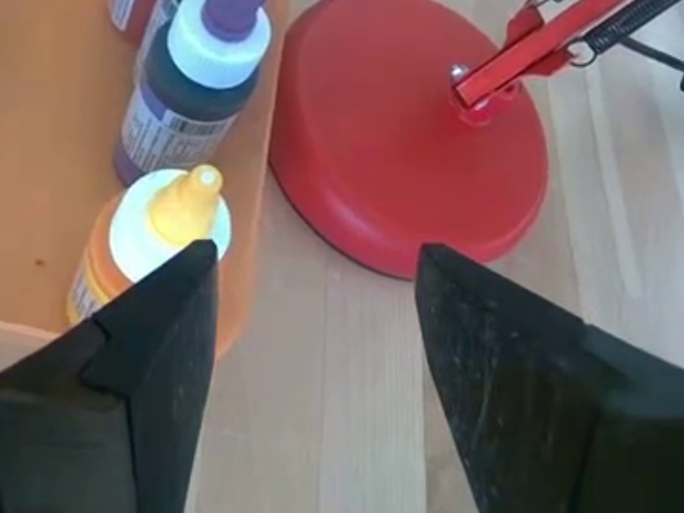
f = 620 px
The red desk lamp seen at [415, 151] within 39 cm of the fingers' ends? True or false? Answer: True.
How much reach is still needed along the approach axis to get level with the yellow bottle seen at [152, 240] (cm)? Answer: 3.2 cm.
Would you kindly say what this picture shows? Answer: It shows a gripper above a wooden surface, with an orange container of bottles beside a round red base that has an arm attached.
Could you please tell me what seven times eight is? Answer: Seven times eight is fifty-six.
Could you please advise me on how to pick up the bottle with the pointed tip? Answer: Grip its sides gently, keeping it upright.
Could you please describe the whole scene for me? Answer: Two dark gripper fingers reach over a light wooden surface. On the left is an orange container holding several bottles, including one with a yellow tip and one with a purple cap. Towards the top right is a round red base with a red arm and a spring, which looks like part of a desk lamp.
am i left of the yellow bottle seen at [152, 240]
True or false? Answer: False.
